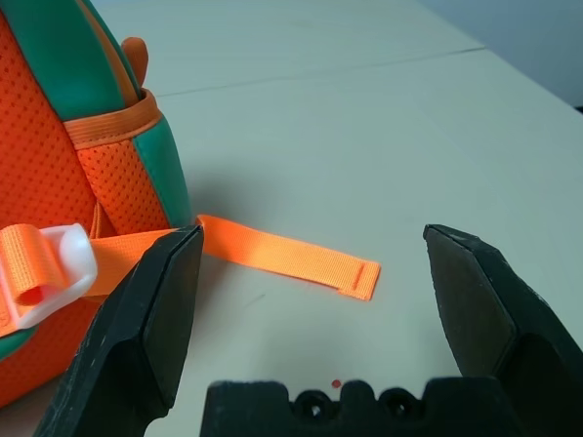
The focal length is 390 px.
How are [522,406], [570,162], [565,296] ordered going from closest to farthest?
[522,406], [565,296], [570,162]

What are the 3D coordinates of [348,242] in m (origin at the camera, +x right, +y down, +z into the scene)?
(0.037, 0.016, 0.252)

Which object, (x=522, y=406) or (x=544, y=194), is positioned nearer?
(x=522, y=406)

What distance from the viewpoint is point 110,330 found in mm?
75

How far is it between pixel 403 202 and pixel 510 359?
204mm

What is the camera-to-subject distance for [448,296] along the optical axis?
4.22 inches

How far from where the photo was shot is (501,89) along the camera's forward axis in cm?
39.9

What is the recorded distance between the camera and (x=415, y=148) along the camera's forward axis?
329 mm

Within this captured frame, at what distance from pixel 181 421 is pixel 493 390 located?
0.505 ft

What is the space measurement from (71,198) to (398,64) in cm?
42.0

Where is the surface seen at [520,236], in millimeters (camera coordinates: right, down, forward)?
(144, 11, 243)

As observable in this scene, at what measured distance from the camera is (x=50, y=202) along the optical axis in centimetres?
15.9

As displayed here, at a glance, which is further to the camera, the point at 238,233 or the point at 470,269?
the point at 238,233

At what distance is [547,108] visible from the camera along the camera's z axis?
360mm

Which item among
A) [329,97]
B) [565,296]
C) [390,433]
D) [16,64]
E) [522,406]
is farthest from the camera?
[329,97]

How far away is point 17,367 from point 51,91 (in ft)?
0.405

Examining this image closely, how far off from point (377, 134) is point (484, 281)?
279 millimetres

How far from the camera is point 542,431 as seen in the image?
74 millimetres

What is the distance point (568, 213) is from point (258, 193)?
8.44 inches

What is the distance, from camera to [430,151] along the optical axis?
1.061ft

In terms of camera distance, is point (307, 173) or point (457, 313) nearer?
point (457, 313)

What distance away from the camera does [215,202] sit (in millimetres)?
296

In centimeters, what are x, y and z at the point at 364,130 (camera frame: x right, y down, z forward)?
(6.8, -8.2, 36.0)
